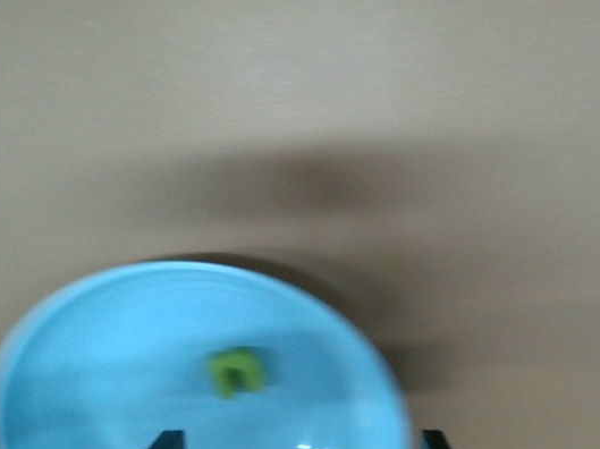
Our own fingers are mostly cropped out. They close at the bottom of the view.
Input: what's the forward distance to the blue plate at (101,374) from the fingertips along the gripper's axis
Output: 5.4 centimetres from the fingertips.
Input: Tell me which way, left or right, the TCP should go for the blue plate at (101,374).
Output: The blue plate at (101,374)? left.
